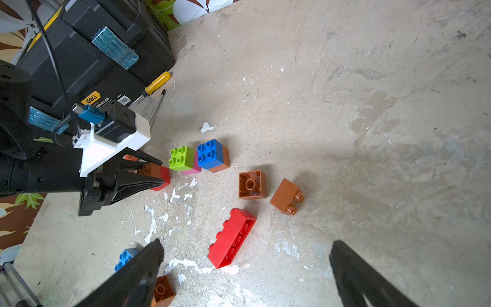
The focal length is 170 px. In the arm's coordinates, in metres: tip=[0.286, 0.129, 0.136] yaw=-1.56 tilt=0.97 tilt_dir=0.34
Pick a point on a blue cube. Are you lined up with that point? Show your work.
Blue cube: at (210, 150)
Going straight down, the gripper lands at: (292, 245)
Gap right in the image ≈ -0.096 m
Gap up in the image ≈ 0.112 m
Image right, in the arm's axes = (cos(yaw), sin(yaw)) = (cos(-1.56), sin(-1.56)) = (0.011, -1.000)
Image up, in the arm's axes = (-sin(yaw), cos(yaw)) = (1.000, 0.011)
Move = gap right · image right + gap up · image up = -0.096 · (0.011, -1.000) + 0.112 · (1.000, 0.011) = (0.111, 0.097) m
Goal = tip + move = (0.286, 0.129) + (0.111, 0.097) = (0.397, 0.226) m
Distance to move = √(0.111² + 0.097²) = 0.147 m
Lined up (within 0.02 m)? 0.147 ≥ 0.02, so no
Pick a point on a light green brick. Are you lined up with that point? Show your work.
Light green brick: at (181, 162)
Going straight down, the gripper lands at: (292, 245)
Gap right in the image ≈ -0.148 m
Gap up in the image ≈ 0.104 m
Image right, in the arm's axes = (cos(yaw), sin(yaw)) = (cos(-1.56), sin(-1.56)) = (0.011, -1.000)
Image up, in the arm's axes = (-sin(yaw), cos(yaw)) = (1.000, 0.011)
Move = gap right · image right + gap up · image up = -0.148 · (0.011, -1.000) + 0.104 · (1.000, 0.011) = (0.102, 0.149) m
Goal = tip + move = (0.286, 0.129) + (0.102, 0.149) = (0.388, 0.278) m
Distance to move = √(0.102² + 0.149²) = 0.181 m
Lined up (within 0.02 m)? 0.181 ≥ 0.02, so no
